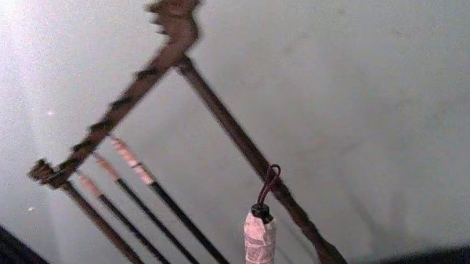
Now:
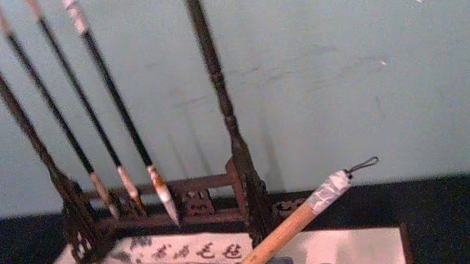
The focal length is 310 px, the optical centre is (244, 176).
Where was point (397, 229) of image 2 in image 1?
out of view
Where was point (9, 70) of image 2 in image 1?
[116, 195]
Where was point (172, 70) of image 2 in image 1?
[242, 165]
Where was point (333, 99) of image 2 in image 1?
[426, 153]
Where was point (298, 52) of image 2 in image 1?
[366, 116]
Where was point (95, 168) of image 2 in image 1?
[199, 260]
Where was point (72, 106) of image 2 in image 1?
[167, 212]
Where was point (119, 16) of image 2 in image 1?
[184, 132]
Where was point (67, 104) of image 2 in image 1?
[163, 212]
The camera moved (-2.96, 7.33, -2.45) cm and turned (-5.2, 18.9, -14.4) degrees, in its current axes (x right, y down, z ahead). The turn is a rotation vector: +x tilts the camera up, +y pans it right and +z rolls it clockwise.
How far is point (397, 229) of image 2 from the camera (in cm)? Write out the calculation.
In image 1: out of view, so can't triangulate
Estimated depth ≈ 32.6 cm
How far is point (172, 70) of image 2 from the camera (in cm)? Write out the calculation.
In image 1: (242, 165)
Lens distortion: small
With the camera's turn undone = (242, 165) rotated by (5.2, -18.9, 14.4) degrees = (143, 122)
Parallax in y = 122 - 70 = 52 px
Pixels from centre = 122 - 176 = -54 px
Depth = (focal length · move down - pixels from centre · move ahead) / parallax = (310 · 7.33 - (-54) · (-2.45)) / 52 = (2272.3 - 132.3) / 52 = 2140 / 52 = 41.2 cm
